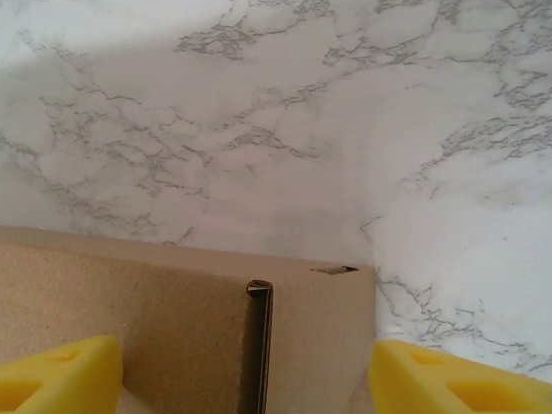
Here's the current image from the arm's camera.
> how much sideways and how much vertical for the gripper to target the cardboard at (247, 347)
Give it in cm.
0.0 centimetres to the right, then 1.4 centimetres up.
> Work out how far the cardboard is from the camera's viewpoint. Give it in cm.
7.7 centimetres.
